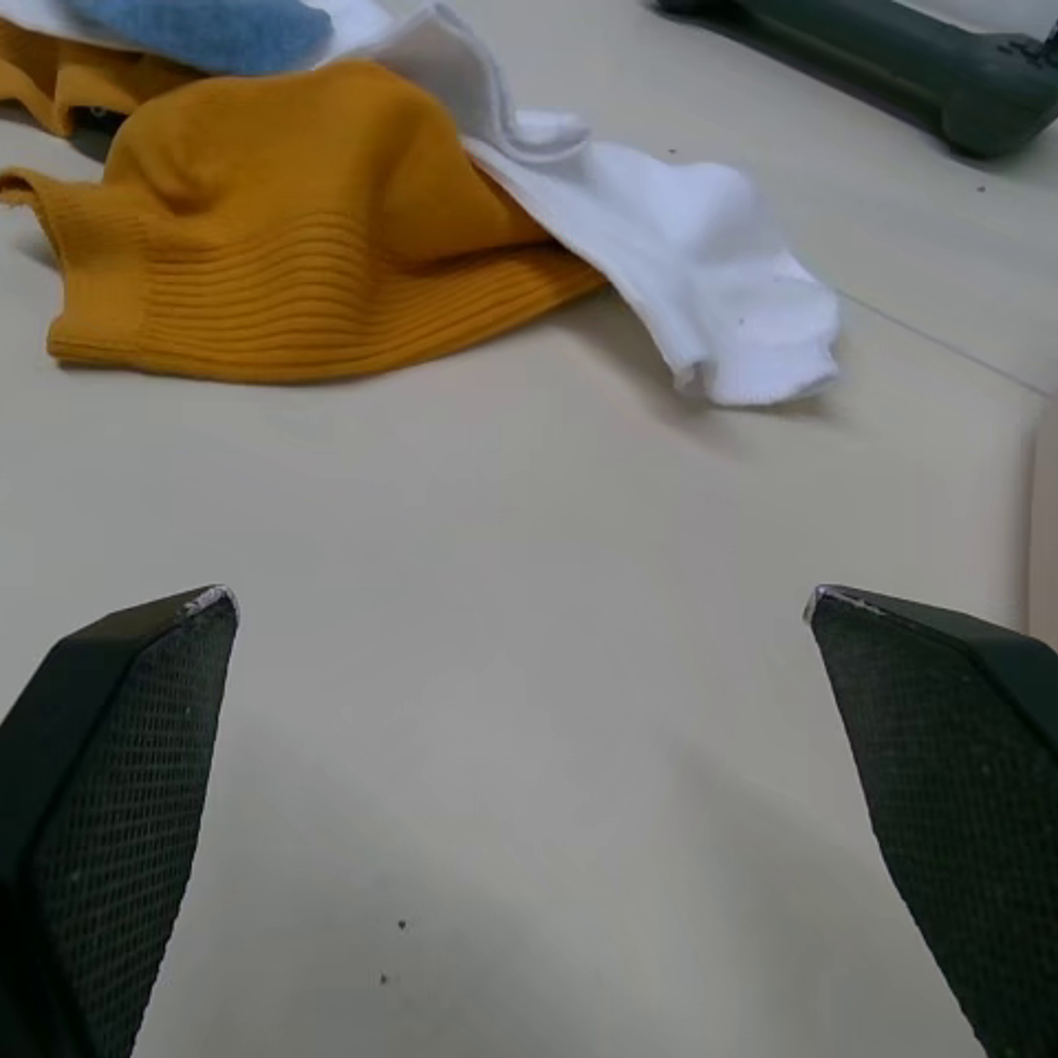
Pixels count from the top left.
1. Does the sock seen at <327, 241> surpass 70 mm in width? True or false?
True
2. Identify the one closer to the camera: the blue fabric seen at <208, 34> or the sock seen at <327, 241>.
The closer one is the sock.
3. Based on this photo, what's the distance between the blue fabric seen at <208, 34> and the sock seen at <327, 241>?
My estimate is 85 mm.
